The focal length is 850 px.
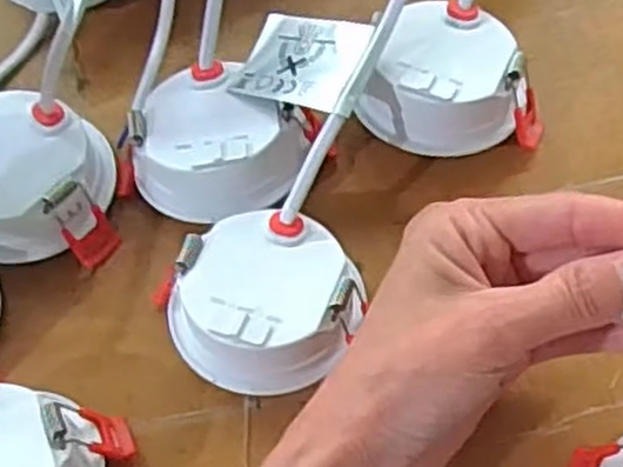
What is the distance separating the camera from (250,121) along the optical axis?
32.6 cm

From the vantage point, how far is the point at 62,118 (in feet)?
1.122

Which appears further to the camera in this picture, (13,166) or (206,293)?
(13,166)

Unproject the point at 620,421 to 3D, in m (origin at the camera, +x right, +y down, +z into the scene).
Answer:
(0.111, 0.067, 0.297)

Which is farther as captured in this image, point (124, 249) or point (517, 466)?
point (124, 249)

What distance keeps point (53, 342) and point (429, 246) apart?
156mm

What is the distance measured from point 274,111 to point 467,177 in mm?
83

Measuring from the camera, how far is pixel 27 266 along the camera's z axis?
1.125ft

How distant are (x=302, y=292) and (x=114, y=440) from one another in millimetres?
87

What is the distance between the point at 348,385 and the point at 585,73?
193mm

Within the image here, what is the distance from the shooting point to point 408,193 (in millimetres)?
345

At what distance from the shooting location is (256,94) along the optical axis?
33.4 cm

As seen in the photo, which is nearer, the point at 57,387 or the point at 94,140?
the point at 57,387

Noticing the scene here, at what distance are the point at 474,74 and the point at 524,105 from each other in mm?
29

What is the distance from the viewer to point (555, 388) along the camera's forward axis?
30.5 cm

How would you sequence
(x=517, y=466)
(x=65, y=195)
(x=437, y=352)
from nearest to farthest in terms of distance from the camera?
(x=437, y=352)
(x=517, y=466)
(x=65, y=195)

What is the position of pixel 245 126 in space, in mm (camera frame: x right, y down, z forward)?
(-25, -40, 325)

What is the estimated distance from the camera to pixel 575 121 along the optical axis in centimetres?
35.1

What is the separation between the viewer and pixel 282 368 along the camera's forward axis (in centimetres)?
29.5

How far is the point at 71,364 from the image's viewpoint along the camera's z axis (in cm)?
32.3

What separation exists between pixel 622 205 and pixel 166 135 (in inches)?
6.67

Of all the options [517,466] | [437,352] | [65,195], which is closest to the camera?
[437,352]

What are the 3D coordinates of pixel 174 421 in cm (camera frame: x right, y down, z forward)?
(-5.1, 7.0, 31.3)
